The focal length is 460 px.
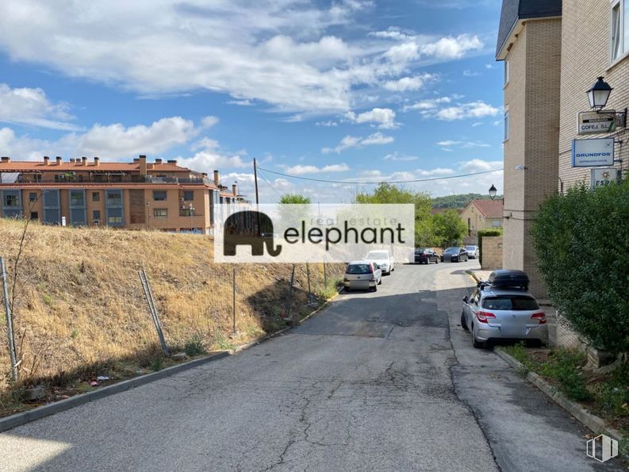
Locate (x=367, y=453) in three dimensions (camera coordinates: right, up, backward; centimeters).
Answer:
(53, -216, -459)

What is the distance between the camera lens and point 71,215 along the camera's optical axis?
61750 mm

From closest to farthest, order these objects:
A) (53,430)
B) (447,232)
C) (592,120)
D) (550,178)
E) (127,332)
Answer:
(53,430), (592,120), (127,332), (550,178), (447,232)

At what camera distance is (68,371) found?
6930 mm

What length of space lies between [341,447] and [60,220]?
66.7 m

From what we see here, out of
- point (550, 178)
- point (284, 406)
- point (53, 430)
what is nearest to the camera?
point (53, 430)

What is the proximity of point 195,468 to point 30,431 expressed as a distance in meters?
2.32

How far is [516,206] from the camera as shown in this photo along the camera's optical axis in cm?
1838

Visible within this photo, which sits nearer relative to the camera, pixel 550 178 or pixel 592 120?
pixel 592 120

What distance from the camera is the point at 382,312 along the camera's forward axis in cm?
1803

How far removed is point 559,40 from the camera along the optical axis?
16359 mm

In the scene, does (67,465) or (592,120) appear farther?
(592,120)

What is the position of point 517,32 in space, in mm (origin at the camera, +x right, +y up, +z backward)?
(7786, 7786, -17734)

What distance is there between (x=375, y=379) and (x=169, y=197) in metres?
59.2

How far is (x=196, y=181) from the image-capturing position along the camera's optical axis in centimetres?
6544

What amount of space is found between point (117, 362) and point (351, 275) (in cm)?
1716

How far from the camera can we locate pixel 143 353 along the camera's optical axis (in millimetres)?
8812

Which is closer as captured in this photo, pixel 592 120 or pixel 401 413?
pixel 401 413

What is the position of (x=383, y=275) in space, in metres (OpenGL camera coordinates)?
(4.72, -2.71, -31.64)

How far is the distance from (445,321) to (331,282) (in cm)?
903

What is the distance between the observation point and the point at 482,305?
11273 mm

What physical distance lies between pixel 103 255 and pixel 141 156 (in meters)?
56.0

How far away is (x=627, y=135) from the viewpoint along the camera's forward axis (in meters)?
7.86
